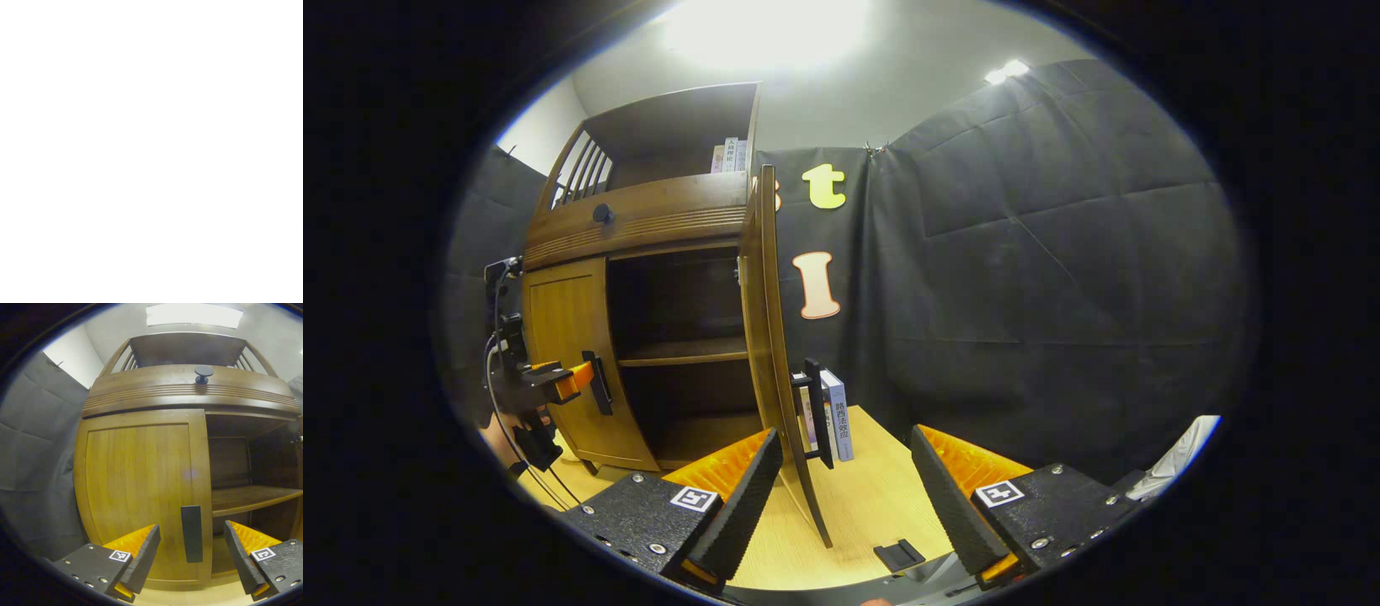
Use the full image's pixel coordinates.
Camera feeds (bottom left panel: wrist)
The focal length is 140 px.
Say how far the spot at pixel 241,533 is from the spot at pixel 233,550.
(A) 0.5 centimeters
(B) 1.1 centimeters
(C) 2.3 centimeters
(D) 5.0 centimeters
C
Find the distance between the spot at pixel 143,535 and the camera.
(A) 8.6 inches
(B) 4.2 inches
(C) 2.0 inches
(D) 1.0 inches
B
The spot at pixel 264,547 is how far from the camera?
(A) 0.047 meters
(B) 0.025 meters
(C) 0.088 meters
A
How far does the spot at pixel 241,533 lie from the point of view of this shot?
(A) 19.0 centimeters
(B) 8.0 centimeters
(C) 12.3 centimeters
B
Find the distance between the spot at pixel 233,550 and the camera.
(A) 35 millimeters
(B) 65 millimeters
B
